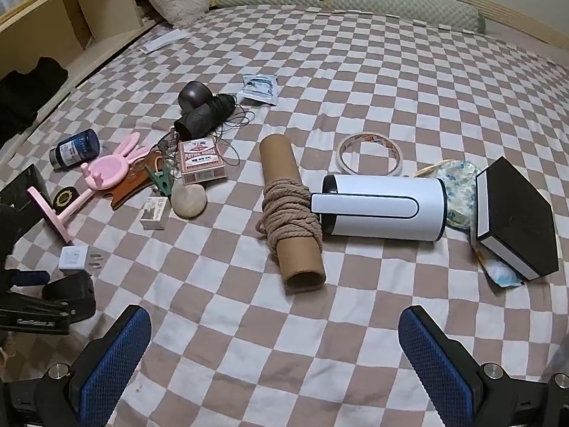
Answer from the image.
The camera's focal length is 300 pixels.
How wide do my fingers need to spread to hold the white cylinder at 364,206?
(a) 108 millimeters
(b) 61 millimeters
(b) 61 millimeters
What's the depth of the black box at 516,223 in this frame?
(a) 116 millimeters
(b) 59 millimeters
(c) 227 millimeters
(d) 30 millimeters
(c) 227 millimeters
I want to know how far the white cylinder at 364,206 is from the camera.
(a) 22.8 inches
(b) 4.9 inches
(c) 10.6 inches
(c) 10.6 inches
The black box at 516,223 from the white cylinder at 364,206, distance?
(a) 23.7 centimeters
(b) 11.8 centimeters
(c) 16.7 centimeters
(c) 16.7 centimeters
